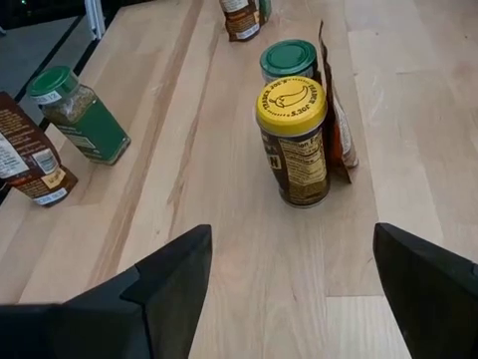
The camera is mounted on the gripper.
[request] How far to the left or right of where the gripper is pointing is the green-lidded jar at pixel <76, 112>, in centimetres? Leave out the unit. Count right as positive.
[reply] -19.6
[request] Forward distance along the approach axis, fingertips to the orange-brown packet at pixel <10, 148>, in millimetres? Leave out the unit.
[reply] 207
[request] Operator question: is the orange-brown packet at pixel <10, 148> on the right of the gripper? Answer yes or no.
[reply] No
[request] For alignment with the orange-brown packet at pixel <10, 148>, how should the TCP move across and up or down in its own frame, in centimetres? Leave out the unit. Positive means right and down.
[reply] (-25.8, 2.4)
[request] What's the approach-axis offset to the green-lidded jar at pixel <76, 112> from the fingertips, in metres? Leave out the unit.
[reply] 0.224
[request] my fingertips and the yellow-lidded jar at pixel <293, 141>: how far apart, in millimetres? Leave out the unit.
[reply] 119
